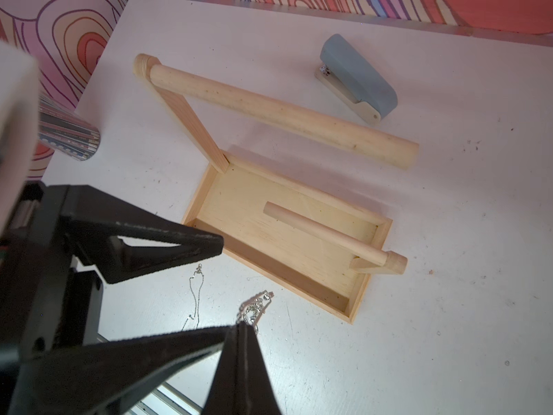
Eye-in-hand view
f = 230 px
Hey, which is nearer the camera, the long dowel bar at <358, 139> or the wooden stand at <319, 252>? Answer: The long dowel bar.
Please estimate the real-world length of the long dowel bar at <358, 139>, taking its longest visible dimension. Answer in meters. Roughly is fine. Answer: About 0.23 meters.
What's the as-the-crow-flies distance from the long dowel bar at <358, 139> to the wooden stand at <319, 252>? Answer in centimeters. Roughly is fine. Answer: About 25 centimeters.
